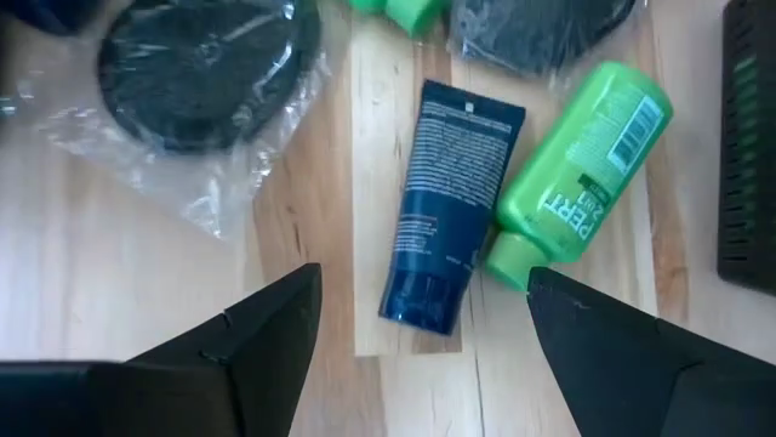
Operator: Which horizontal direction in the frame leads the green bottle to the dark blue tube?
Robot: left
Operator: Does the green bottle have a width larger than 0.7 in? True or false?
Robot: true
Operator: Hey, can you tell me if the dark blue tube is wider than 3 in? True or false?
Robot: false
